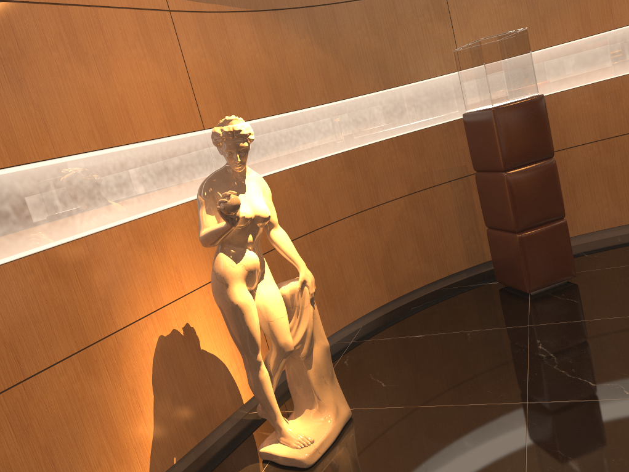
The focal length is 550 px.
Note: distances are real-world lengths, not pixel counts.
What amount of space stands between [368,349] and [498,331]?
3.11 ft

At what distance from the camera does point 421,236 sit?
191 inches

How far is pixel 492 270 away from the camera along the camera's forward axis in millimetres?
5157

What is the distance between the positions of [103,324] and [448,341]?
7.66 feet

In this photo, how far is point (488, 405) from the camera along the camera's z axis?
9.77 ft

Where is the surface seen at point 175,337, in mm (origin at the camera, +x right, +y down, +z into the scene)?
(-797, 583, 3127)

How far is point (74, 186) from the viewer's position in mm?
2724

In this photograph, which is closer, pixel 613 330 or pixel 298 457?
pixel 298 457

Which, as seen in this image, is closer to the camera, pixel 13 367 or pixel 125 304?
pixel 13 367

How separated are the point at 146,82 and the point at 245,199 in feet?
3.35

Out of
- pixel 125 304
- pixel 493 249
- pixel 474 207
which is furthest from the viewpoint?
pixel 474 207

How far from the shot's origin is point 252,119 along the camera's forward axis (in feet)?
12.7

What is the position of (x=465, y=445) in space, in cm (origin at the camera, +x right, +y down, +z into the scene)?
(74, 103, 269)

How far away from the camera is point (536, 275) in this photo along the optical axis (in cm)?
425

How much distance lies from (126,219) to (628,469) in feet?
8.65

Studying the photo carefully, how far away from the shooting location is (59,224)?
2638 millimetres

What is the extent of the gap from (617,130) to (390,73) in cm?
215

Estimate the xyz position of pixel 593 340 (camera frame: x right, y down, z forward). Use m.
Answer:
(1.72, 0.64, 3.37)

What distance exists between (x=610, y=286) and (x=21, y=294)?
153 inches

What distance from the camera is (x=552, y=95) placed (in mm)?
4928

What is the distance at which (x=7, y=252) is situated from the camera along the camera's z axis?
2.42 metres

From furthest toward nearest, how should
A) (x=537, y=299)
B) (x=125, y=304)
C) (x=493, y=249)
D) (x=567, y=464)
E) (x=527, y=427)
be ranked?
1. (x=493, y=249)
2. (x=537, y=299)
3. (x=125, y=304)
4. (x=527, y=427)
5. (x=567, y=464)

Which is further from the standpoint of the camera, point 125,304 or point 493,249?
point 493,249
